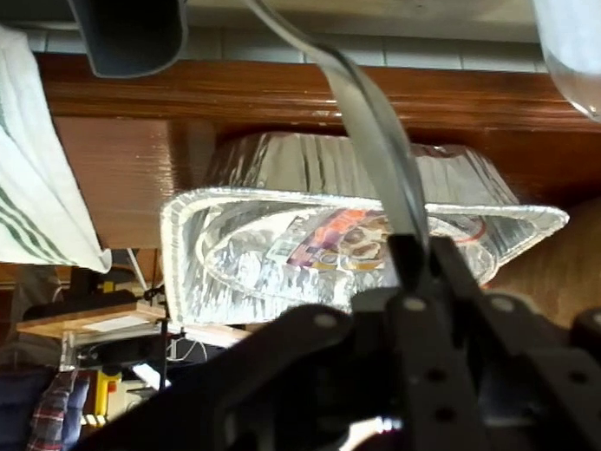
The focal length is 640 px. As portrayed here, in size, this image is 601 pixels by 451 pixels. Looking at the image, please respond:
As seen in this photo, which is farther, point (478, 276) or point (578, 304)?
point (478, 276)

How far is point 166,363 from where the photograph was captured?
2309 mm

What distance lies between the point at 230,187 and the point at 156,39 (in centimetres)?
8.8

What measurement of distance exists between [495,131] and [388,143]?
28.8 cm

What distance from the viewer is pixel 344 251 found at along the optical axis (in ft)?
1.83

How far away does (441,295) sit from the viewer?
138mm

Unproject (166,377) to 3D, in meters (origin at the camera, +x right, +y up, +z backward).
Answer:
(-0.468, -0.529, -2.230)

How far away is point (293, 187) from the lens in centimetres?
37.3

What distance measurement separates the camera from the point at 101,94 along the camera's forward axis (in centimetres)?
38.3

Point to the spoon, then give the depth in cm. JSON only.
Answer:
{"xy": [371, 128], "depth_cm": 16.8}

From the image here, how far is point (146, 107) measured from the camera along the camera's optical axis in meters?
0.39

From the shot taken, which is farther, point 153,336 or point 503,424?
point 153,336

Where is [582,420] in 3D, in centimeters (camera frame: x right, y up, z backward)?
(3.8, -2.7, -8.7)

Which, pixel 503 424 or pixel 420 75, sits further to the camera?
pixel 420 75

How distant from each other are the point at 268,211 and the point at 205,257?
3.78 inches

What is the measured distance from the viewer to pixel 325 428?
124 mm

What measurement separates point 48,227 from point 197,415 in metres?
0.46

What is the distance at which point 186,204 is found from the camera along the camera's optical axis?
1.186 ft
